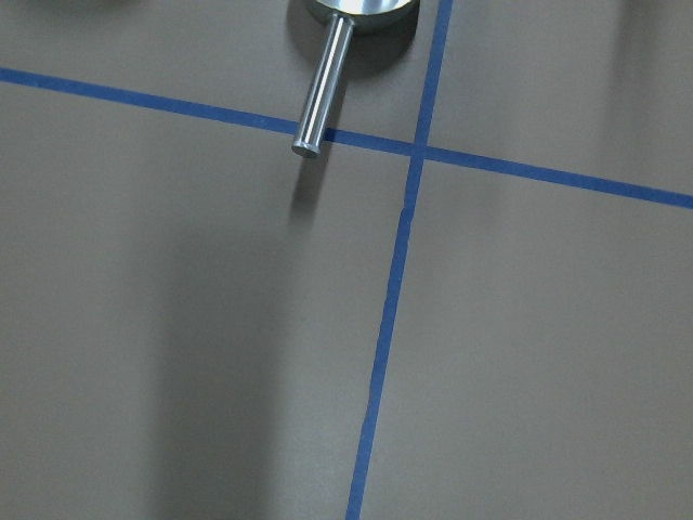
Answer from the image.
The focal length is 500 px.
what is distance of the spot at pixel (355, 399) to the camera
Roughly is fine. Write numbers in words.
fifteen inches
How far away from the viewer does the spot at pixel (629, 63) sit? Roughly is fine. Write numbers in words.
fifteen inches
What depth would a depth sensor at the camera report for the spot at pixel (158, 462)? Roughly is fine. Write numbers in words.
fourteen inches
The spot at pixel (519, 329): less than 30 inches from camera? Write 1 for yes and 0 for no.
1
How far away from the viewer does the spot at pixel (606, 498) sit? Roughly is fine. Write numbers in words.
fifteen inches
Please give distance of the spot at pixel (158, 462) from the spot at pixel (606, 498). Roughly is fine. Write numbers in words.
thirteen inches
